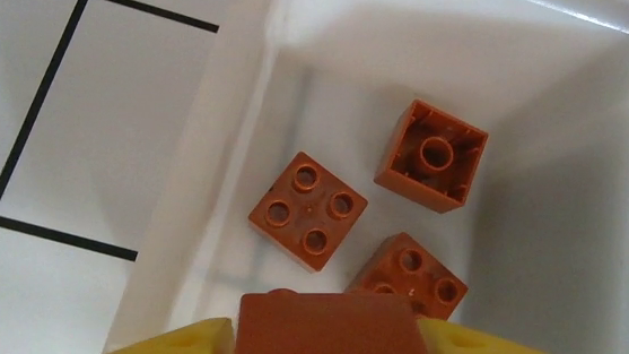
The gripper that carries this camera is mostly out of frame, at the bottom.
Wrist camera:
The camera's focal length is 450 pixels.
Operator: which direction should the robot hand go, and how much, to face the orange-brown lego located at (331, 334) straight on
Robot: right 0.001 m, then up 0.013 m
